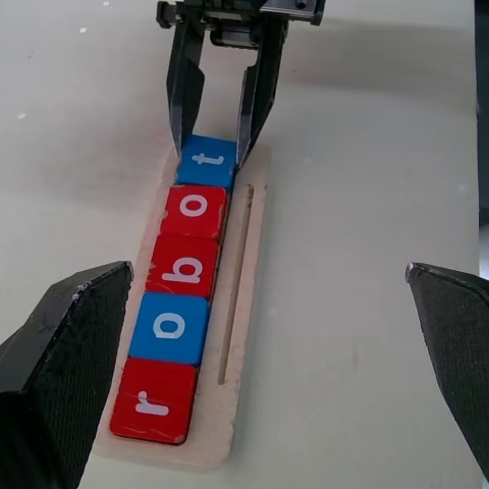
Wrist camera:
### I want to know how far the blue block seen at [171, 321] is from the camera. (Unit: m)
0.181 m

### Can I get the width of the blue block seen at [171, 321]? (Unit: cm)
3.1 cm

